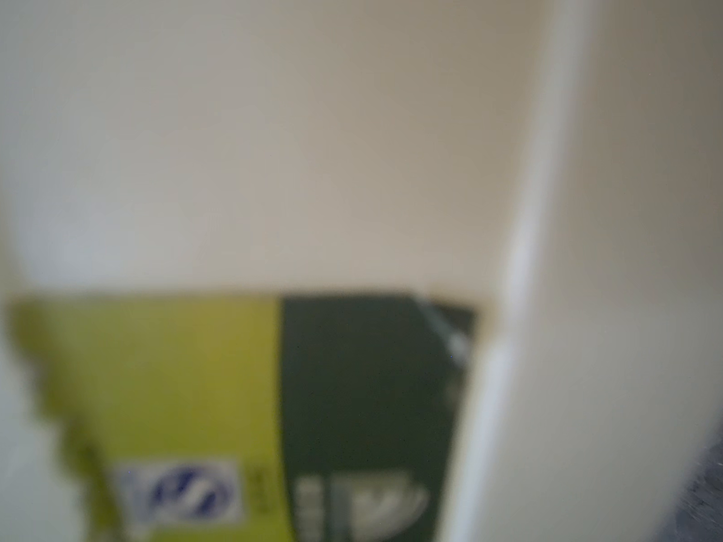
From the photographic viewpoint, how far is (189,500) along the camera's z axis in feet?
0.218

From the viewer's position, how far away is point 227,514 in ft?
0.208

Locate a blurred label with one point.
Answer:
(167, 399)

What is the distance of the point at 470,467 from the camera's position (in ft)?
0.274

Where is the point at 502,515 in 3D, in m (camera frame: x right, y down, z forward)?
(0.031, 0.050, 0.067)

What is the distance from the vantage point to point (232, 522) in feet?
0.208

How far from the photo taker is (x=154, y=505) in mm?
60

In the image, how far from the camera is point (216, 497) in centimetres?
7.8

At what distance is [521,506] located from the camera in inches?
2.54

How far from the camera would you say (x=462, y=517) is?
0.070m
